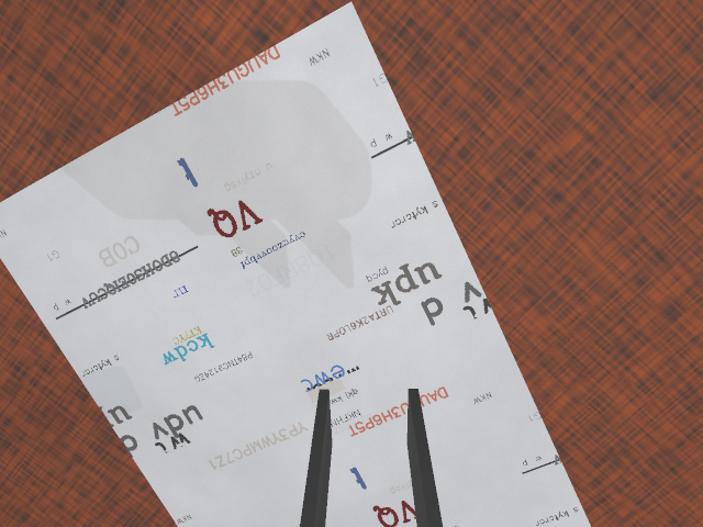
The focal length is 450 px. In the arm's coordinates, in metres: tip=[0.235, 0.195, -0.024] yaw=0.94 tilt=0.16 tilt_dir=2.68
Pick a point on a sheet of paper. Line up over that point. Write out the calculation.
Sheet of paper: pixel (283, 300)
Going straight down, the gripper lands at: (371, 335)
Offset right in the image ≈ -0.044 m
Offset up in the image ≈ 0.019 m
Image right, in the arm's axes = (cos(yaw), sin(yaw)) = (cos(0.94), sin(0.94)) = (0.590, 0.808)
Image up, in the arm's axes = (-sin(yaw), cos(yaw)) = (-0.808, 0.590)
Move = offset right · image right + offset up · image up = -0.044 · (0.590, 0.808) + 0.019 · (-0.808, 0.590) = (-0.041, -0.024) m
New position = tip + move = (0.235, 0.195) + (-0.041, -0.024) = (0.194, 0.171) m
Length of the move = √((-0.041)² + (-0.024)²) = 0.048 m
Lined up before moving (within 0.02 m)? 0.048 ≥ 0.02, so no
